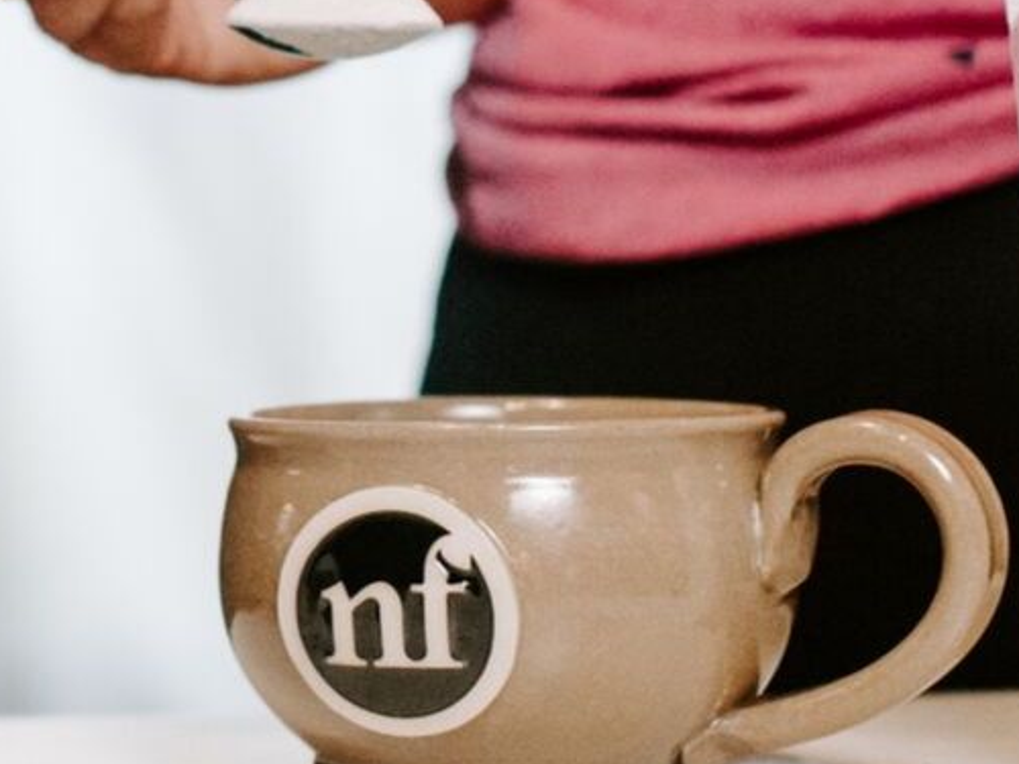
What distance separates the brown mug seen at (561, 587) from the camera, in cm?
It's roughly 74.2 cm from the lens.
